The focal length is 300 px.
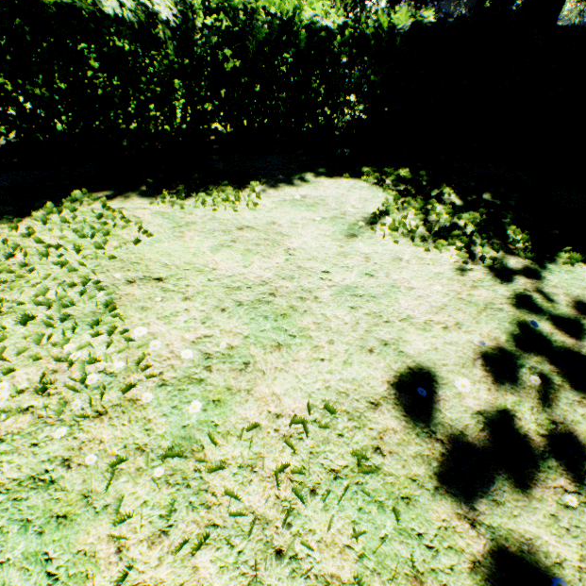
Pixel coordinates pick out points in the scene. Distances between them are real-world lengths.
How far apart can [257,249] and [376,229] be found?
159 cm

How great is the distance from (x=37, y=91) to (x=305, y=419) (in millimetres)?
7473

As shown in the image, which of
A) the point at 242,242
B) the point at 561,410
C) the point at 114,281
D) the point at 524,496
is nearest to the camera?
the point at 524,496

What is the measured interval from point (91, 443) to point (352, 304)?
6.92 ft

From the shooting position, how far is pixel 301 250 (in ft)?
11.0

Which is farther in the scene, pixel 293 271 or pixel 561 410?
pixel 293 271

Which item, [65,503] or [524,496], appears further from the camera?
[524,496]

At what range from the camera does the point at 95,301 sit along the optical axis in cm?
259

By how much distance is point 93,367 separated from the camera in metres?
2.14

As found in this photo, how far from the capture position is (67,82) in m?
4.38

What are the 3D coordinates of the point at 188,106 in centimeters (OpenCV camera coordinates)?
(-192, -344, 556)

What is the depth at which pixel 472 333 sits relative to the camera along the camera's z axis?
2.55 metres

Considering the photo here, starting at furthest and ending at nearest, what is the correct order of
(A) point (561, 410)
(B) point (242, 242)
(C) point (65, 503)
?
(B) point (242, 242) > (A) point (561, 410) > (C) point (65, 503)

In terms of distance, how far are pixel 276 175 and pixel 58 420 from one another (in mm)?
4395

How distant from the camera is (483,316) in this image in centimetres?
272

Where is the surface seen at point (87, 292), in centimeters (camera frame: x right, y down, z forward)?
(-182, -1, 268)

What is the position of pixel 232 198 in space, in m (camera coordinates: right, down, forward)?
(-0.85, -1.33, 4.26)

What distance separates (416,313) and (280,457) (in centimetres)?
167

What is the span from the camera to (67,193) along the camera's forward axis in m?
4.03

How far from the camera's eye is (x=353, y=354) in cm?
234

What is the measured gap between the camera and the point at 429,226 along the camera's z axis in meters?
3.83

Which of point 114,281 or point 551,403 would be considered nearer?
point 551,403

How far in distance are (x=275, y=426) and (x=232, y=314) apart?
1.00 metres
